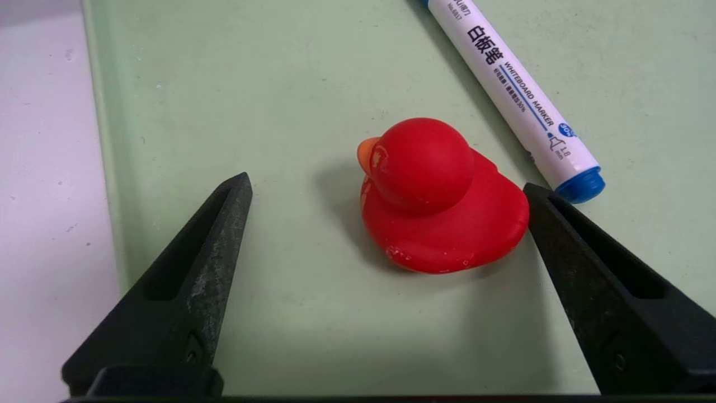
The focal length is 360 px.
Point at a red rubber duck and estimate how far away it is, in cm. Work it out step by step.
Pixel: (443, 209)
Opposite edges: (368, 139), (493, 261)
Size in the image = √((493 − 368)² + (261 − 139)²) = 175 px
Real size ≈ 5.1 cm
Depth = focal length × real size ÷ size in the image = 360 × 5.1 ÷ 175 = 10.5 cm
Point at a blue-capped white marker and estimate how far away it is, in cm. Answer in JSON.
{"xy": [568, 165], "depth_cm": 12.4}
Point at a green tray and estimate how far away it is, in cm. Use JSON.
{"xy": [247, 85], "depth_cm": 14.5}
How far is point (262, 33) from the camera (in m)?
0.16
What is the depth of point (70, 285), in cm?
11.4
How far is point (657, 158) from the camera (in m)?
0.14
